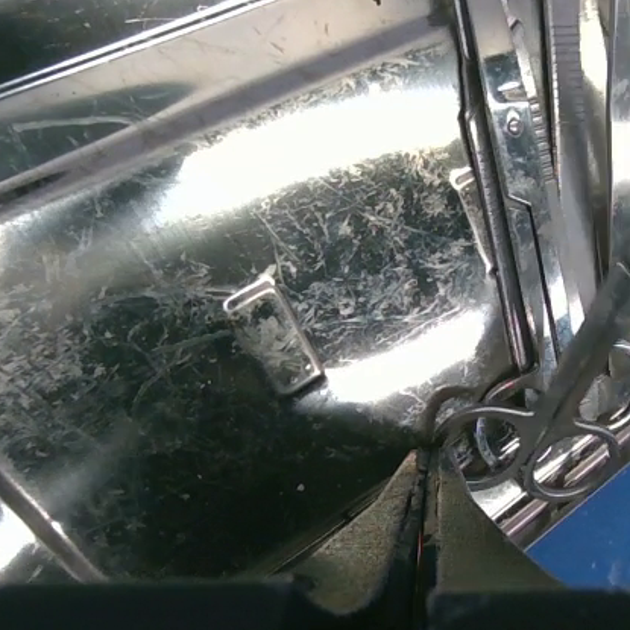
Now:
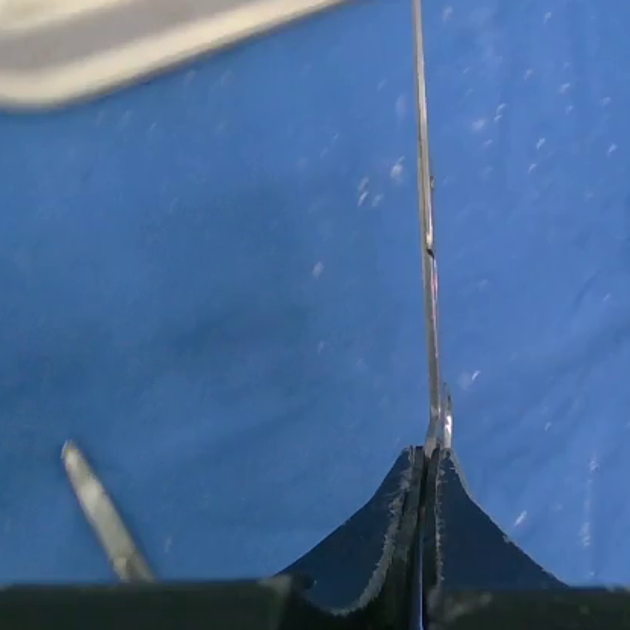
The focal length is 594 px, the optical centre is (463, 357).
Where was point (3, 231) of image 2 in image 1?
out of view
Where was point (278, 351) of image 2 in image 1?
out of view
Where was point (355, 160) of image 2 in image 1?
out of view
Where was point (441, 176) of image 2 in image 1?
out of view
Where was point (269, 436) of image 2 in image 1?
out of view
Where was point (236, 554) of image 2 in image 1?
out of view
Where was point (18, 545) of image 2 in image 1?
out of view
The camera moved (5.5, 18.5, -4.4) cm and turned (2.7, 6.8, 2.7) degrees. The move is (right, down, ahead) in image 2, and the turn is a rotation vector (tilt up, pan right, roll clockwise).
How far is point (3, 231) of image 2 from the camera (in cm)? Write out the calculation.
In image 1: out of view, so can't triangulate
Estimated depth ≈ 17.0 cm
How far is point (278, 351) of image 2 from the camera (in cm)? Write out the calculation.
In image 1: out of view, so can't triangulate
Estimated depth ≈ 22.1 cm
